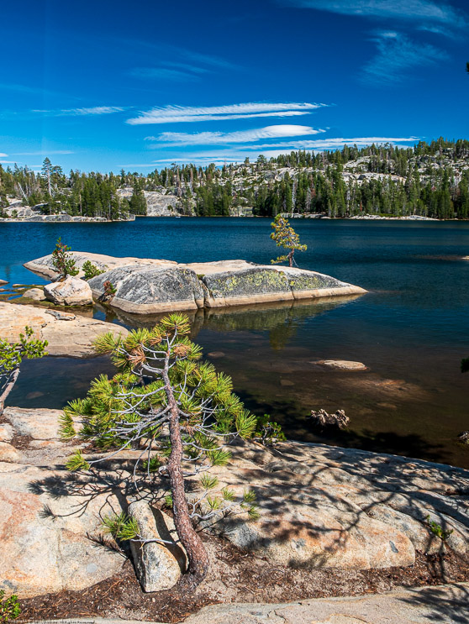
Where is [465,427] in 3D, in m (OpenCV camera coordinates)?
(8.81, 4.43, 14.95)

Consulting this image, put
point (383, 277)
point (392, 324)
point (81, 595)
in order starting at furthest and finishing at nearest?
point (383, 277) > point (392, 324) > point (81, 595)

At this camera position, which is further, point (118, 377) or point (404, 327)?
point (404, 327)

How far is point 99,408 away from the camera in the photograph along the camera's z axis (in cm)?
613

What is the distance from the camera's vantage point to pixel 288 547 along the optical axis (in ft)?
20.2

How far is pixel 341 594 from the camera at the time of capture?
562cm

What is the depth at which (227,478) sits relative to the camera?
8.15m

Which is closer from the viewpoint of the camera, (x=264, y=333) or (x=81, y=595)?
(x=81, y=595)

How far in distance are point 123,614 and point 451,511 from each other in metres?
6.37

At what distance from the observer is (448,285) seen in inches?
1784

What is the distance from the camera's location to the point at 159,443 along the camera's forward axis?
7320mm

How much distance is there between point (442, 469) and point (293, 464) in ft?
13.9

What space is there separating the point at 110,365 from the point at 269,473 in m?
13.7

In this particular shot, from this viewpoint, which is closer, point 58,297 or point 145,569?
point 145,569

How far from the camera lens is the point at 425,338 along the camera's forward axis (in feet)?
87.6

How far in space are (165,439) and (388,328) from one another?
76.5 feet

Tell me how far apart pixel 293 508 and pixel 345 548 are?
1.05 meters

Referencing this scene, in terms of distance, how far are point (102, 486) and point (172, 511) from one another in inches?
64.5

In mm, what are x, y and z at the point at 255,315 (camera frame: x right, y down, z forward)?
(1740, 284, 33094)

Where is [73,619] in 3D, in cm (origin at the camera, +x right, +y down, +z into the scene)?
(-202, 387, 493)

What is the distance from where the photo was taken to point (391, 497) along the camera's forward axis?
796 cm

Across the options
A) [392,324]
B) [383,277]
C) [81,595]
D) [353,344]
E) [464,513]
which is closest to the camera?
[81,595]

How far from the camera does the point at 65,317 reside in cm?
2577
